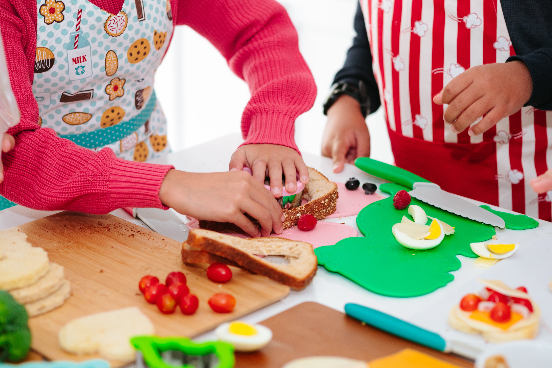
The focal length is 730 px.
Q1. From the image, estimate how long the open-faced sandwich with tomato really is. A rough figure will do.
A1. 0.09 metres

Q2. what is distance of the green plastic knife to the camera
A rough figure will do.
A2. 1.03 metres

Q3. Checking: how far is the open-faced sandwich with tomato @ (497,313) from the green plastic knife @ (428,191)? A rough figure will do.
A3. 0.32 metres

